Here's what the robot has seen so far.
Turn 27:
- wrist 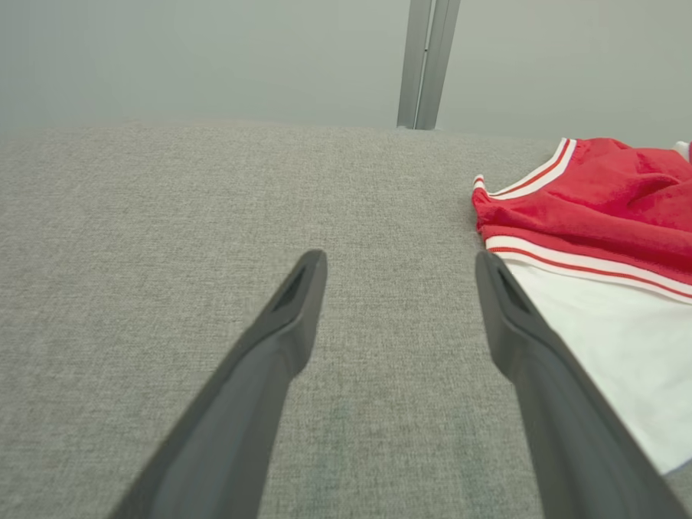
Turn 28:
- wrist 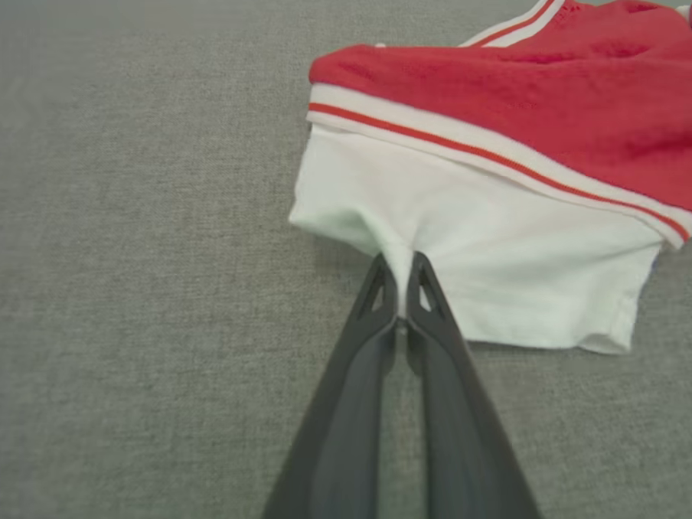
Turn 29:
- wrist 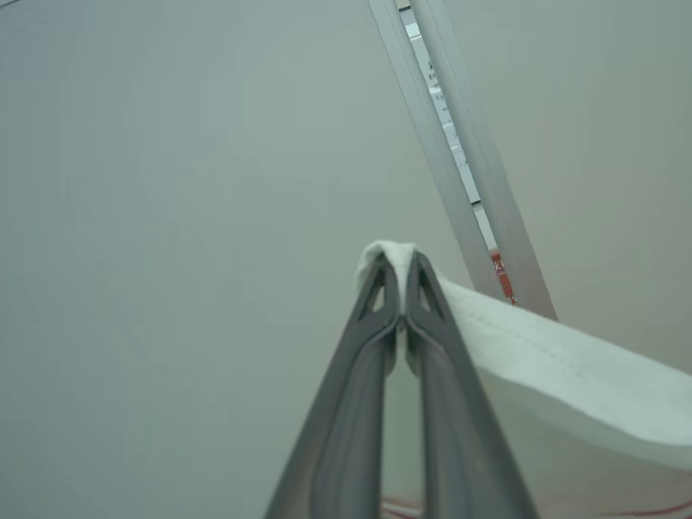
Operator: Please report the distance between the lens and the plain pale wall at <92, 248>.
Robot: Around 17.3 inches
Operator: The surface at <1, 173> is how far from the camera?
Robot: Around 17.5 inches
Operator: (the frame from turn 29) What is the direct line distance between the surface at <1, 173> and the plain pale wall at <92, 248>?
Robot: Around 5.5 inches
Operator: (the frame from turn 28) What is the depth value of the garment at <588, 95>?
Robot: Around 5.9 inches
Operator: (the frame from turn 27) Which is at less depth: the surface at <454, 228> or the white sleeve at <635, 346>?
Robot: The white sleeve at <635, 346>
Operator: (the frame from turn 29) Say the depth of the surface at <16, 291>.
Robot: Around 17.8 inches
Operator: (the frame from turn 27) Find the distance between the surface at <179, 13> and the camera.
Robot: Around 21.8 inches
